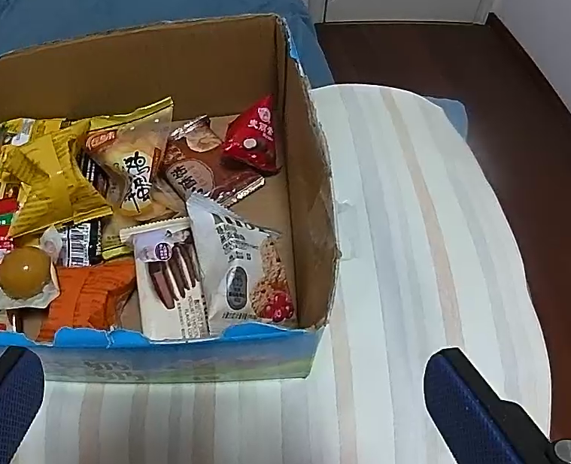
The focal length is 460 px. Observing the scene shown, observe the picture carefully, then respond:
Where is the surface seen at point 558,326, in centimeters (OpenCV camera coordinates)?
(80.6, 27.7, 117.2)

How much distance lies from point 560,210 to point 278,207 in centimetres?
139.8

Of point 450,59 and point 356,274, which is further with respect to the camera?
point 450,59

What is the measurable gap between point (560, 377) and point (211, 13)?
1.34m

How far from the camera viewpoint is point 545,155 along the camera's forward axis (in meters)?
1.52

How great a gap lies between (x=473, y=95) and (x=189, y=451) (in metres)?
1.72

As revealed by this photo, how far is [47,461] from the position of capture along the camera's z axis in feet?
0.87

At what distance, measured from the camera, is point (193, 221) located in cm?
29.4

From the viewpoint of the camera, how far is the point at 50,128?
14.03 inches

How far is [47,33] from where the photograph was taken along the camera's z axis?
101.5 centimetres

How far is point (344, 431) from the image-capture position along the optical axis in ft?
0.94

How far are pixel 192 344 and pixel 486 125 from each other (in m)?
1.62

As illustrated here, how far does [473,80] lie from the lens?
1698mm

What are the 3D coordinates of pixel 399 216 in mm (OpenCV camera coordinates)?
(90, -12, 362)

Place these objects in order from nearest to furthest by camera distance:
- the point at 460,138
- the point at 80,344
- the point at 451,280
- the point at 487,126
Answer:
the point at 80,344 → the point at 451,280 → the point at 460,138 → the point at 487,126

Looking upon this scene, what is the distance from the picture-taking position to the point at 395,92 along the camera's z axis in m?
0.45

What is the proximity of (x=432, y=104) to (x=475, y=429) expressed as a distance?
44.0cm

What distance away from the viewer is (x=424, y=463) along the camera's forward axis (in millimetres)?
273

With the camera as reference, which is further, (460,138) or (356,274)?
(460,138)

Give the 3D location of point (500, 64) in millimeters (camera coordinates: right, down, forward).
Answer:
(956, -713, 1780)

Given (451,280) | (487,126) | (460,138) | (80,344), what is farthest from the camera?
(487,126)

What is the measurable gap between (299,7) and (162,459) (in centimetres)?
108.6
